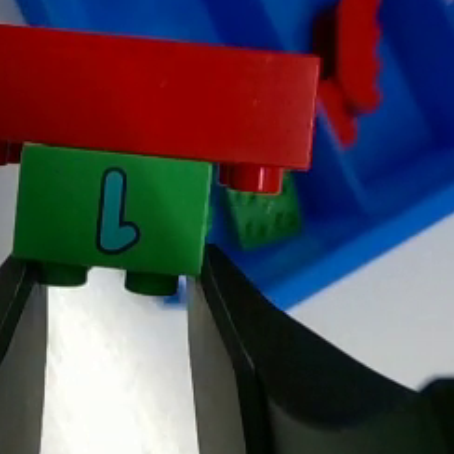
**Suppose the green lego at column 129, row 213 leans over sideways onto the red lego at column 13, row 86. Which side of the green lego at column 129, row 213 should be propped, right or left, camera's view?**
Left.

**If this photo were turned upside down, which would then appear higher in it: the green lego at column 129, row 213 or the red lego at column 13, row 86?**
The green lego.

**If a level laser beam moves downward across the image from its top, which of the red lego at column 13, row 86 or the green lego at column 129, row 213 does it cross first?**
The red lego.

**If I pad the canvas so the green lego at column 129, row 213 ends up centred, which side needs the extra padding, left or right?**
Left.

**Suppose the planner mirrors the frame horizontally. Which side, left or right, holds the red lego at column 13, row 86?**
Right.

